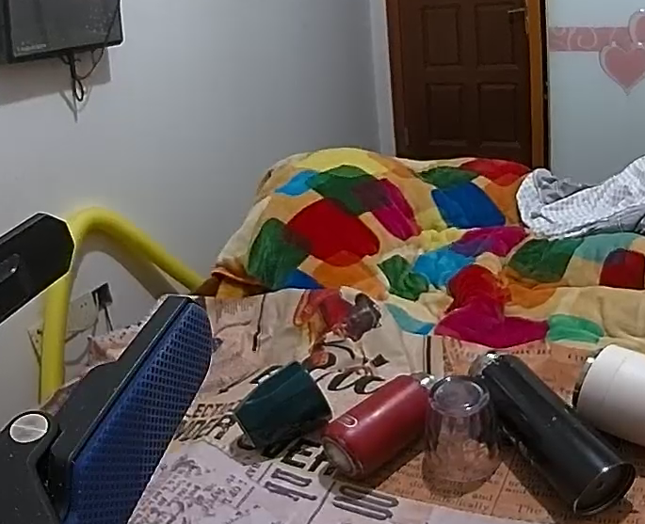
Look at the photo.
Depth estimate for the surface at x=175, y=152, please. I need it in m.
1.90 metres
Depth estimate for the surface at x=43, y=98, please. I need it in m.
1.41 metres
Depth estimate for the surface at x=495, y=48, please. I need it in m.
2.76 metres
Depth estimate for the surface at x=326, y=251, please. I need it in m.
1.05 metres
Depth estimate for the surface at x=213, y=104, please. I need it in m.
2.03 metres
